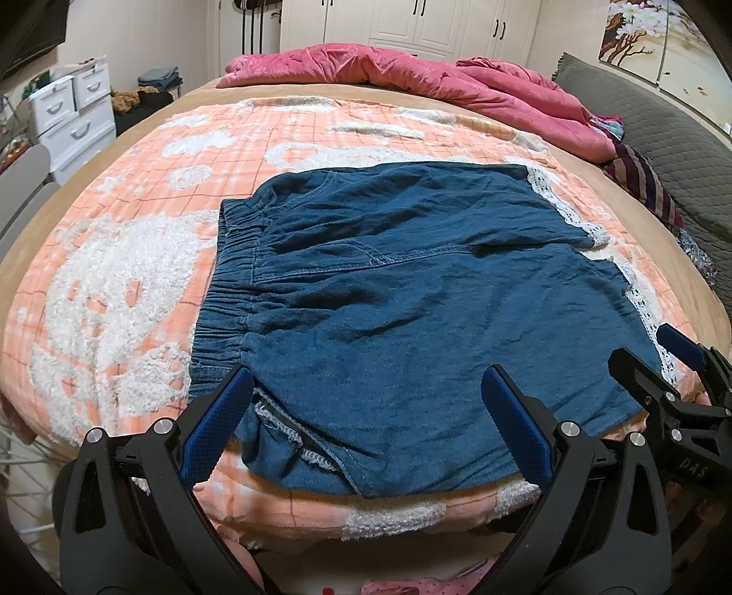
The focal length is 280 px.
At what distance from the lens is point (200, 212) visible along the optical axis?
0.258 metres

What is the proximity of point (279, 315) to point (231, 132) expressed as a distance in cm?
42.6

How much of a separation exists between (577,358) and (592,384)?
1.11 inches

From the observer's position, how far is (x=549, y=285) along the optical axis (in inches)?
9.31

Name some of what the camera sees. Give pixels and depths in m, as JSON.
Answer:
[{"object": "orange-and-white checked blanket", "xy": [137, 256], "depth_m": 0.204}]

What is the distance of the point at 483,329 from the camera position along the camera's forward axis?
195 millimetres

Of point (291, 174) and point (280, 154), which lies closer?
point (291, 174)

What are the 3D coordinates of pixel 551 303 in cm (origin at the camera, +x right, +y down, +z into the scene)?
(17.4, 1.1, 22.2)

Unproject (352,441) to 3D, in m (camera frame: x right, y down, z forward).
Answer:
(-0.007, 0.076, 0.128)

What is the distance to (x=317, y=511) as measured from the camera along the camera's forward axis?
0.130 meters

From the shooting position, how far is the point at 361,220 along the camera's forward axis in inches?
9.61

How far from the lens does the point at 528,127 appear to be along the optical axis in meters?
0.756

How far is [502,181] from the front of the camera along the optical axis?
36.8 centimetres

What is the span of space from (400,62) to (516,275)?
955mm

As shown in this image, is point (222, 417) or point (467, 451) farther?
point (467, 451)

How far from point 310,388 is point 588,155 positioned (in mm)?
1234

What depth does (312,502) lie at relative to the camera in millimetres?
132

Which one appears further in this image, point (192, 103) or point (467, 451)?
point (192, 103)
